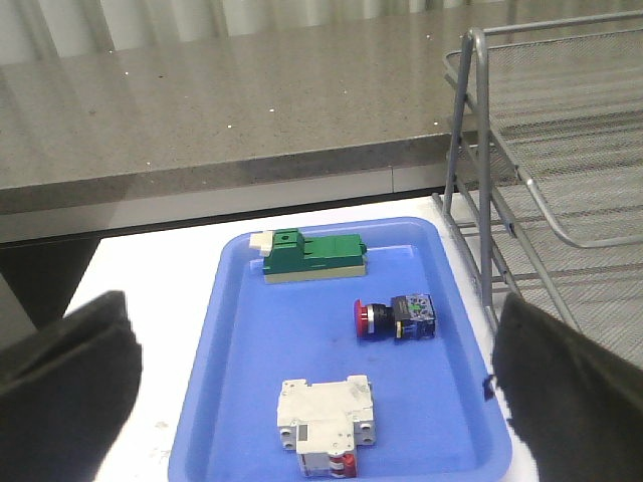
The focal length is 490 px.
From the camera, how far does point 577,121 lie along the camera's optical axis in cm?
48.9

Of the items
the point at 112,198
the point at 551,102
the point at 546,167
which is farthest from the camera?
the point at 112,198

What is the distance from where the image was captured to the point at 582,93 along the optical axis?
53.2 cm

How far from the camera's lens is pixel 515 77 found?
580 mm

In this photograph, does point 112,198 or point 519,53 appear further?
point 112,198

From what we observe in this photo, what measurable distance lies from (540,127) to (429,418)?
294 mm

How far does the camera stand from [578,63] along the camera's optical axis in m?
0.581

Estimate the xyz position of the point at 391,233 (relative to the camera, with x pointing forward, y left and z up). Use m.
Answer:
(0.594, -0.083, -0.018)

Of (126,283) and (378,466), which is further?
(126,283)

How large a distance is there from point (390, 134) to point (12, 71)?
923mm

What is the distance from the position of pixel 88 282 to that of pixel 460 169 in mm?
480

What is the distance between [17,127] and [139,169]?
0.322m

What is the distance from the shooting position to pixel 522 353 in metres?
0.089

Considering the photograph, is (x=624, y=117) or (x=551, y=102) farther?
(x=551, y=102)

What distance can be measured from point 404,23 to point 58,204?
0.776 meters

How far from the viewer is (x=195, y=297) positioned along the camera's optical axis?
0.571m

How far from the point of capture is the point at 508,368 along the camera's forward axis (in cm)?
9.3

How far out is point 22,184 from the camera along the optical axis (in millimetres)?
648

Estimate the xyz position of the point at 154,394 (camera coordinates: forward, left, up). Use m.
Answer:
(0.468, 0.158, -0.165)

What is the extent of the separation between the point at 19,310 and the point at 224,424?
0.514 m

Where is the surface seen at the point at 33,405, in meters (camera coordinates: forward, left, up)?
(0.069, 0.040, -0.026)

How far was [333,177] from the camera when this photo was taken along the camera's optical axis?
0.667m

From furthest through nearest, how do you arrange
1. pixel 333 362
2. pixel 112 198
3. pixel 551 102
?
pixel 112 198 → pixel 551 102 → pixel 333 362
